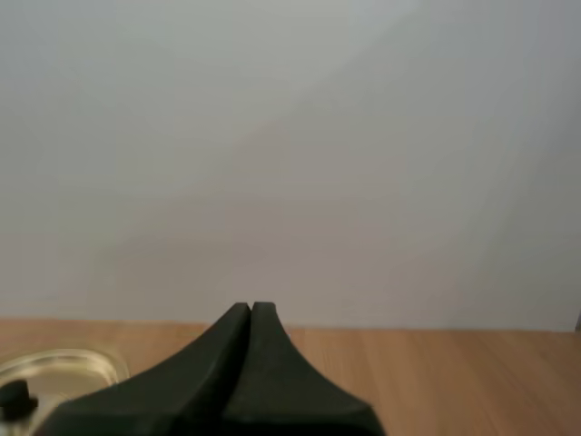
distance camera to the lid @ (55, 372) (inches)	12.5
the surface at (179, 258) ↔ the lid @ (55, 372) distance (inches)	8.1
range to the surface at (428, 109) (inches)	16.5
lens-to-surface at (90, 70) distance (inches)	16.1
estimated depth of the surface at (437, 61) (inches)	15.8
